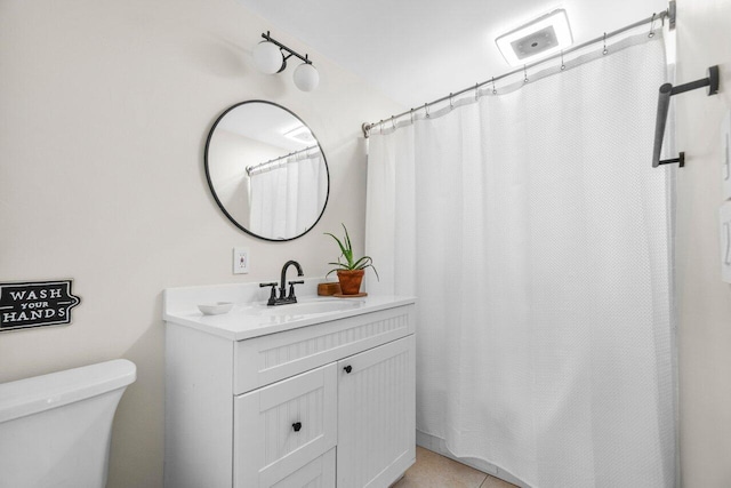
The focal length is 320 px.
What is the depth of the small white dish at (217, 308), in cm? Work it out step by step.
Edge pixels: (199, 310), (233, 305)
Physical span ≈ 12.6 cm
Span in the image = √((233 − 199)² + (310 − 305)²) = 34 px
Depth = focal length × physical span / span in the image = 320 × 12.6 / 34 = 118.6 cm
